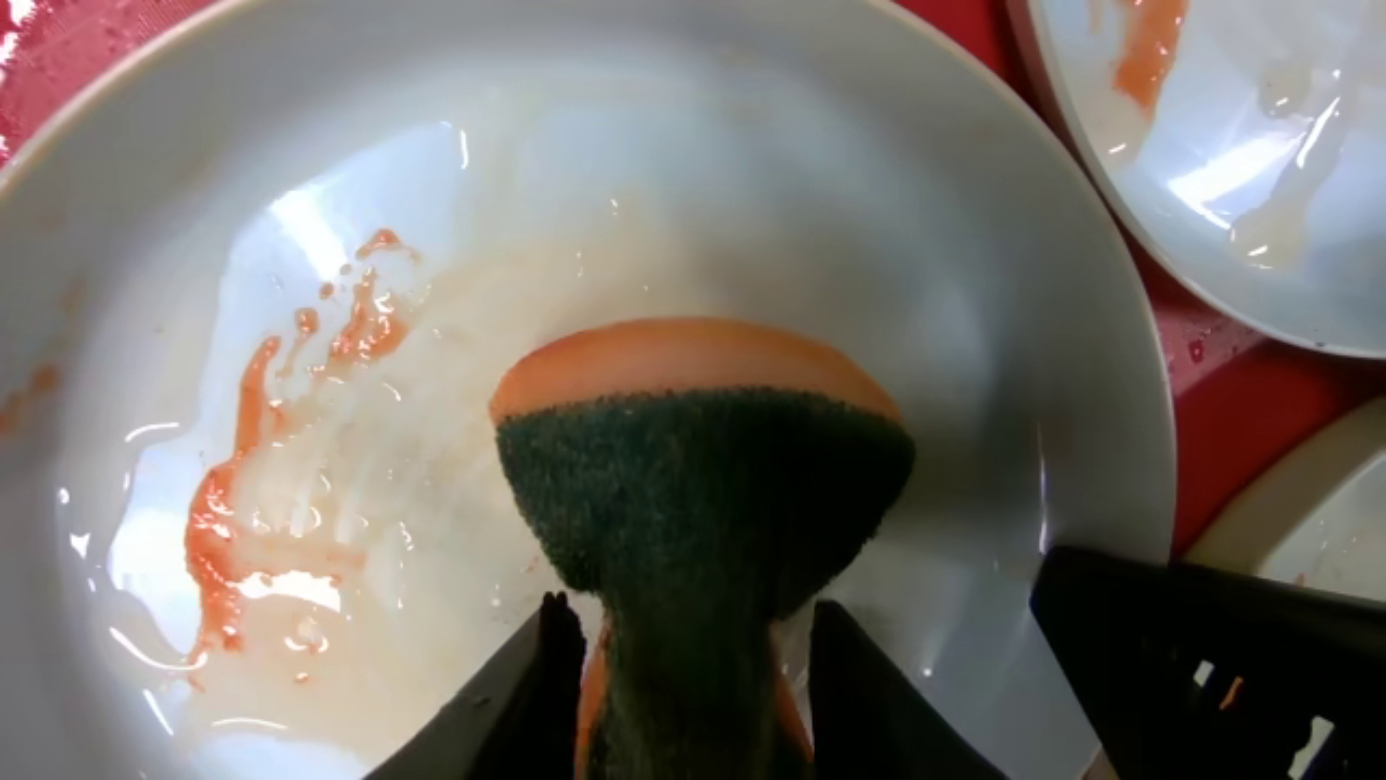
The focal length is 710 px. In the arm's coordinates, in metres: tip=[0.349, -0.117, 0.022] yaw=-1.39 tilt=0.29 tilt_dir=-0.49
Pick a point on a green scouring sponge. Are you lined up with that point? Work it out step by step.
Green scouring sponge: at (704, 443)
Where the gripper would land: (686, 641)
Offset right in the picture: about 0.001 m
Offset up in the picture: about 0.029 m
Picture right, in the arm's axes = (cos(yaw), sin(yaw)) = (cos(-1.39), sin(-1.39)) = (0.180, -0.984)
Picture up, in the arm's axes = (-sin(yaw), cos(yaw)) = (0.984, 0.180)
Move = offset right * picture right + offset up * picture up = 0.001 * (0.180, -0.984) + 0.029 * (0.984, 0.180) = (0.029, 0.004) m
Target = tip + move = (0.349, -0.117) + (0.029, 0.004) = (0.378, -0.113) m
Distance to move = sqrt(0.029^2 + 0.004^2) = 0.029 m
Lined up (within 0.02 m)? 0.029 >= 0.02, so no
